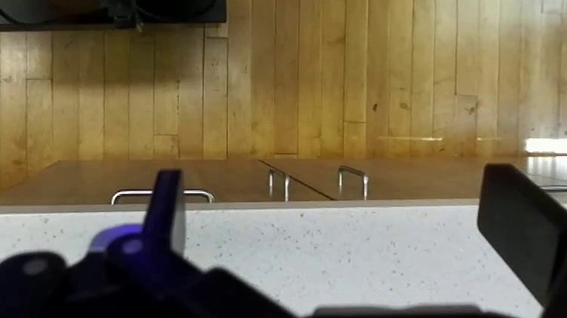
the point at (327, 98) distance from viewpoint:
1.37m
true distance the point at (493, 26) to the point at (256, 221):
1.19m
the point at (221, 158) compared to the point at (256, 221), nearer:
the point at (256, 221)
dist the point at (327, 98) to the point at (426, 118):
0.26m
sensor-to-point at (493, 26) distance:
1.45m
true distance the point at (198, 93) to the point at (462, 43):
0.68m
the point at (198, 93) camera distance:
1.29m
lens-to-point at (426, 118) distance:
1.43m
